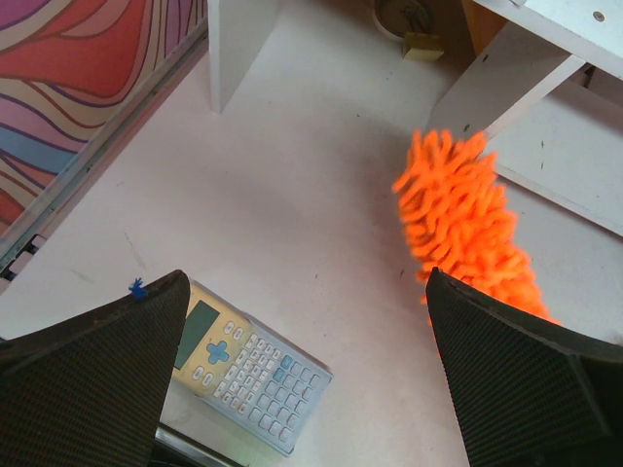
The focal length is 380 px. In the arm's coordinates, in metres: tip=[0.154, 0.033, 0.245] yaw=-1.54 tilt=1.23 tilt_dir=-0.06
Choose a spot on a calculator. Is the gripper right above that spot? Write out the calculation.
Calculator: pixel (251, 375)
Where the gripper would land: (253, 330)
Offset right in the image ≈ 0.000 m
Offset up in the image ≈ -0.039 m
Image right, in the arm's axes = (cos(yaw), sin(yaw)) = (cos(-1.54), sin(-1.54)) = (0.031, -1.000)
Image up, in the arm's axes = (-sin(yaw), cos(yaw)) = (1.000, 0.031)
Move = offset right * image right + offset up * image up = 0.000 * (0.031, -1.000) + (-0.039) * (1.000, 0.031) = (-0.039, -0.001) m
Target = tip + move = (0.154, 0.033) + (-0.039, -0.001) = (0.115, 0.032) m
Length of the move = sqrt((-0.039)^2 + (-0.001)^2) = 0.039 m
Lined up (within 0.02 m)? 0.039 >= 0.02, so no
